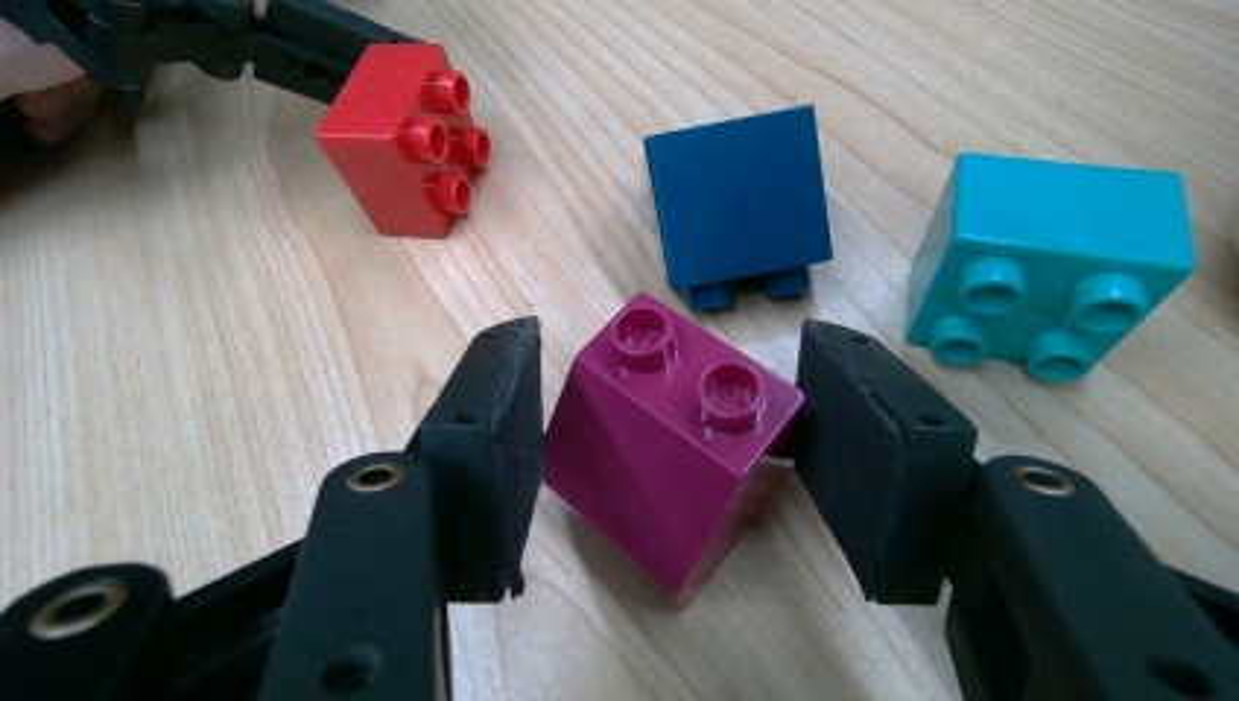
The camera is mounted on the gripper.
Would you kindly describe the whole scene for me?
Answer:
Four toy building bricks in red, dark blue, teal and magenta sit on a pale wood-grain surface. Two black gripper jaws in the foreground are positioned on either side of the magenta brick. At the top left, part of a hand is visible beside a black jointed device that reaches toward the red brick.
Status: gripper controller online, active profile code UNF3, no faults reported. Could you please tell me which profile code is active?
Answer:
Profile code UNF3.
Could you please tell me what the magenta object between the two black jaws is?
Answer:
It is a toy building brick with two round studs on top.
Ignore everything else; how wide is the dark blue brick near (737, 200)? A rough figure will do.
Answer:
3cm.
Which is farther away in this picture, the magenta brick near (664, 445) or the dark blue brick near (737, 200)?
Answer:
The dark blue brick.
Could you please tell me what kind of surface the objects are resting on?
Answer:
A light wood-grain surface.
